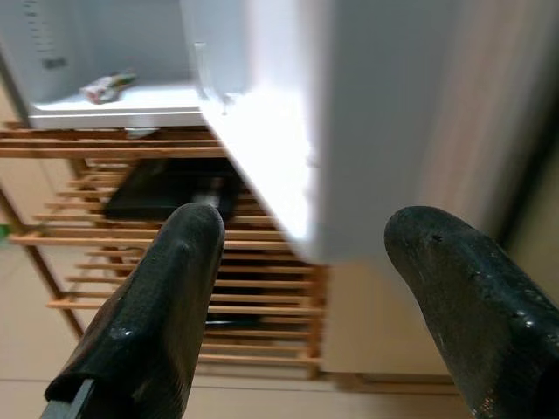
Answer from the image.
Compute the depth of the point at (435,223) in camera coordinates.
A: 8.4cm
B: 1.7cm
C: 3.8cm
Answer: A
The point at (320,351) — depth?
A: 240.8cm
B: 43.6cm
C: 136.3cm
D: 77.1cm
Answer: D
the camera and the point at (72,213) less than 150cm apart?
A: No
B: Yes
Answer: B
